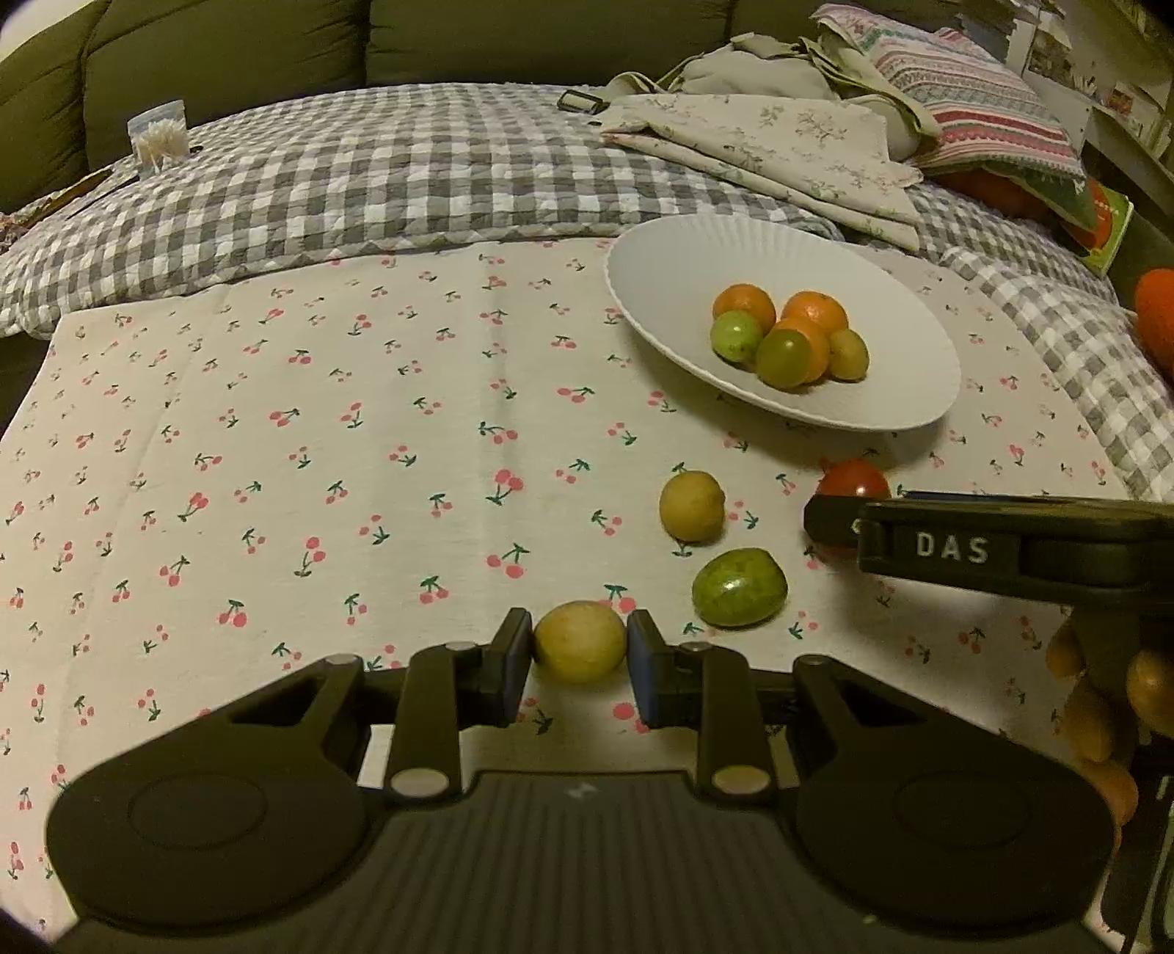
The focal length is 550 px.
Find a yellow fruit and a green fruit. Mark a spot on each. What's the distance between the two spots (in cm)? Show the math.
Yellow fruit: at (690, 498), depth ≈ 20.6 cm
Green fruit: at (739, 588), depth ≈ 18.0 cm
Offset across the image ≈ 3.3 cm
Depth offset = 20.6 - 18.0 = 2.6 cm
Total distance = sqrt(offset across the image^2 + depth offset^2) = sqrt(3.3^2 + 2.6^2) = 4.2 cm
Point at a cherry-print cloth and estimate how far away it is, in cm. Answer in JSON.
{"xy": [254, 478], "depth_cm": 22.4}
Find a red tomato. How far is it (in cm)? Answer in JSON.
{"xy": [850, 478], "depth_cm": 20.4}
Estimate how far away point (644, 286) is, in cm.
28.7
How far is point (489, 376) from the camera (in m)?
0.266
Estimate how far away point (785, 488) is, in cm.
23.7
